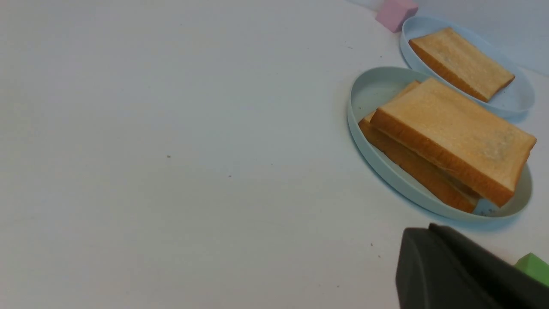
1. Range to the top slice at <459, 132>?
1. 31.3cm
2. 52.2cm
3. 86.9cm
1
2. how far away is the spot at <325, 235> from the camera in this shot
1. 40.1cm
2. 62.5cm
3. 16.5cm
4. 25.8cm
4
3. From where the camera is, is the spot at <176, 174> the more distant one compared to the spot at <357, 145>?
1. No
2. Yes
1
